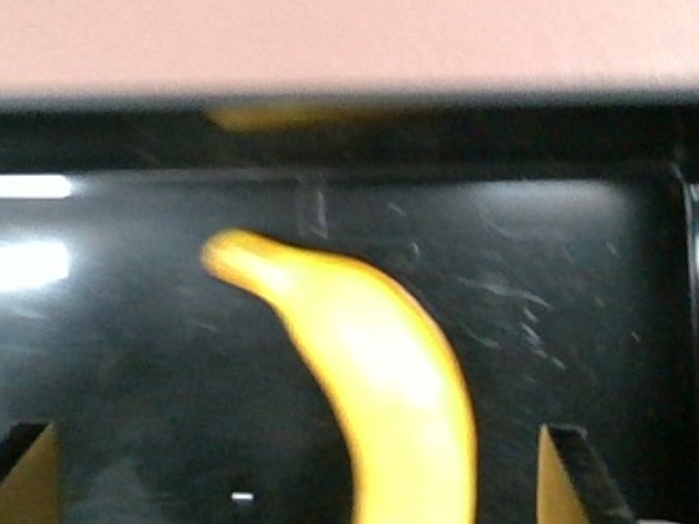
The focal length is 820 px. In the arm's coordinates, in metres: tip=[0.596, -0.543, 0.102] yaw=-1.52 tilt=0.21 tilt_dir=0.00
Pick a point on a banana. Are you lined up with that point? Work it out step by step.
Banana: at (398, 417)
Spot straight below the gripper: (318, 390)
Error right in the picture ~ 0.024 m
Error up in the picture ~ -0.002 m
Picture right, in the arm's axes = (cos(yaw), sin(yaw)) = (cos(-1.52), sin(-1.52)) = (0.051, -0.999)
Picture up, in the arm's axes = (-sin(yaw), cos(yaw)) = (0.999, 0.051)
Move = error right * picture right + error up * picture up = 0.024 * (0.051, -0.999) + (-0.002) * (0.999, 0.051) = (-0.001, -0.024) m
New position = tip + move = (0.596, -0.543) + (-0.001, -0.024) = (0.595, -0.567) m
Distance to move = sqrt((-0.001)**2 + (-0.024)**2) = 0.024 m
Lined up (within 0.02 m)? 0.024 >= 0.02, so no
